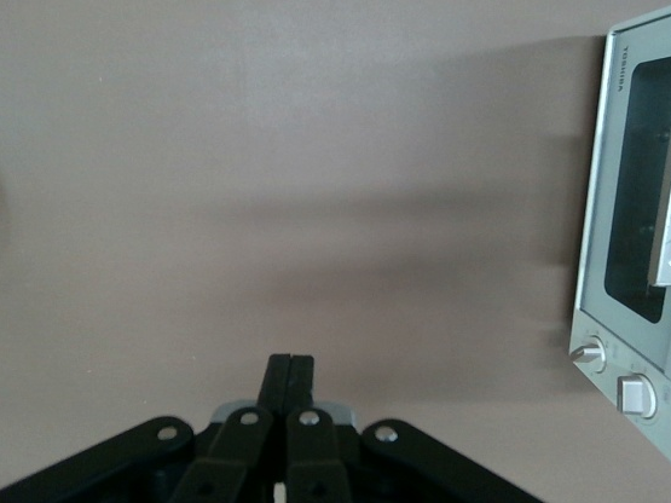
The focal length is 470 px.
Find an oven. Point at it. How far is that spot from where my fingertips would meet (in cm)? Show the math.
Where the fingertips would meet: at (297, 373), depth ≈ 15.5 cm
Oven: at (612, 322), depth ≈ 45.4 cm
Ahead = object depth - fingertip depth = 45.4 - 15.5 = 29.9 cm
Right of the fingertips ≈ 29.0 cm
Down from the fingertips ≈ 5.4 cm
Distance = √(ahead² + right² + down²) = √(29.9² + 29.0² + 5.4²) = 42.0 cm
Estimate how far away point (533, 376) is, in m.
0.570
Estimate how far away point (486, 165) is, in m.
0.520
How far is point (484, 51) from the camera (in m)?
0.497
